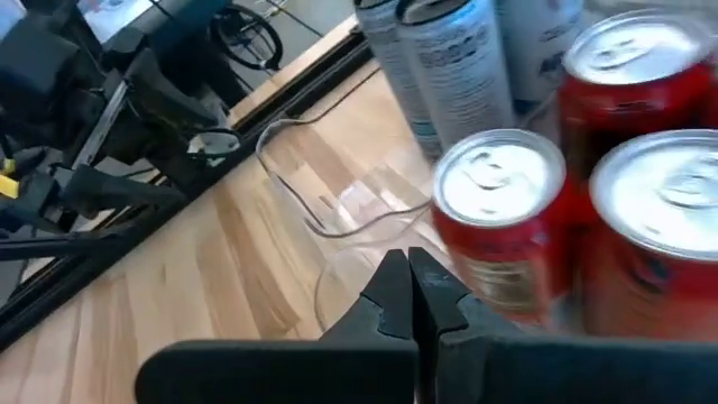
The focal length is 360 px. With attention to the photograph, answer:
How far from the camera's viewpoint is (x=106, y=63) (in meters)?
0.314

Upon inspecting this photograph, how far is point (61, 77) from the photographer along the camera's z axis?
258mm

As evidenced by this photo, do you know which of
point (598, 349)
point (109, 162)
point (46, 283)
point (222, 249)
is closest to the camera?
point (598, 349)

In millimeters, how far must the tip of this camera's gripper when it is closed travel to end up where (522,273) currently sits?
80

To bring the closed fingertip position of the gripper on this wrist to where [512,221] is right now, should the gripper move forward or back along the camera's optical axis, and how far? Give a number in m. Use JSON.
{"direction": "forward", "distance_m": 0.035}

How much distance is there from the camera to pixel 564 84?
18.5 centimetres

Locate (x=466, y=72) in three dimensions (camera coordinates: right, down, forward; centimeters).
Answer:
(5.8, -7.5, 20.9)

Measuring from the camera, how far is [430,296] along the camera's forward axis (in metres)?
0.075

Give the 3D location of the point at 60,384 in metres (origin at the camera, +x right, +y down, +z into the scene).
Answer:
(-0.347, 0.206, 0.411)

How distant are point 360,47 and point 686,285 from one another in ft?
1.732

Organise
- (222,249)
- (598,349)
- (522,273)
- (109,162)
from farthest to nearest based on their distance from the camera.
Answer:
(109,162)
(222,249)
(522,273)
(598,349)

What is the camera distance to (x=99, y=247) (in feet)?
1.649

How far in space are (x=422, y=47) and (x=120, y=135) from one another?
38.5 cm

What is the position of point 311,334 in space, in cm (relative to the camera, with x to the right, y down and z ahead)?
(-4.5, 11.0, 30.5)

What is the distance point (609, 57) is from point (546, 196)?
8.5 centimetres

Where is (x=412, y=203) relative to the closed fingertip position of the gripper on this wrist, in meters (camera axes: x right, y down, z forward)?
(0.034, -0.018, 0.232)

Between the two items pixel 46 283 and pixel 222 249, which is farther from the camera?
pixel 46 283

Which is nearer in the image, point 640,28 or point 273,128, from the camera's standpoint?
point 640,28

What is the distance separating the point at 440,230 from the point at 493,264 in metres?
0.027

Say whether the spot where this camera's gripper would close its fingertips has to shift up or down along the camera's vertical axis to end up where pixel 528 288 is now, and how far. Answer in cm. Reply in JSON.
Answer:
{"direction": "down", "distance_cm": 2.1}

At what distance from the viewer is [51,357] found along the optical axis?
451 mm

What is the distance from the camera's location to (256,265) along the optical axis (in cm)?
38.6

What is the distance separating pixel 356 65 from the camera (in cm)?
55.0

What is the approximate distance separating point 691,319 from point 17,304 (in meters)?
0.757

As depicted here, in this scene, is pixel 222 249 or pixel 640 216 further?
pixel 222 249

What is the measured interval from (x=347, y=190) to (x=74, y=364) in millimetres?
379

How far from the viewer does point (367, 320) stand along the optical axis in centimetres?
6.5
